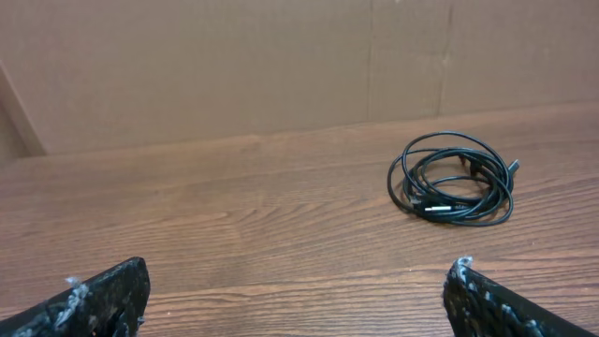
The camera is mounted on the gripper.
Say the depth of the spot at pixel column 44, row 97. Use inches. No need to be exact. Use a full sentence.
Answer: From the lens, the spot at pixel column 44, row 97 is about 23 in away.
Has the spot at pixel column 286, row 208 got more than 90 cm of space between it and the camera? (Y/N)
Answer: N.
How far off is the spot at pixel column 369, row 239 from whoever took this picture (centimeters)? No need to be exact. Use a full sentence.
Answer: The range from the camera to the spot at pixel column 369, row 239 is 34 cm.
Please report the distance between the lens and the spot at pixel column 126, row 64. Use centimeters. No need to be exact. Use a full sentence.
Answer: Along the camera's viewing axis, the spot at pixel column 126, row 64 is 55 cm out.
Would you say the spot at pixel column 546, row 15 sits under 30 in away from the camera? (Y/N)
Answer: Y.
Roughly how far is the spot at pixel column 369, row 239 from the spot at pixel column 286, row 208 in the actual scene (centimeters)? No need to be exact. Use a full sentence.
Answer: The spot at pixel column 369, row 239 and the spot at pixel column 286, row 208 are 12 cm apart.
